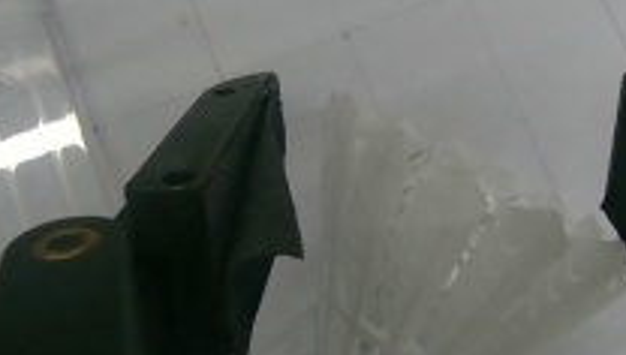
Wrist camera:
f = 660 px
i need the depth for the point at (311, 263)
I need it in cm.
Along the camera's viewing axis, the point at (311, 263) is 14.8cm out.
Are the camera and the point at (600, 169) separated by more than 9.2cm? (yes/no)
yes
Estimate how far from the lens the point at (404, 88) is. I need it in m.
The point at (404, 88) has a depth from the camera of 0.151m.
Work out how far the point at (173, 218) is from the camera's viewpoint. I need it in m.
The point at (173, 218) has a depth from the camera of 0.080m.
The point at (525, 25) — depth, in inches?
The distance from the camera to the point at (525, 25) is 5.9in.
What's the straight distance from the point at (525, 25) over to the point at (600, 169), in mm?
Measured point to point, the point at (525, 25) and the point at (600, 169) are 39mm apart.
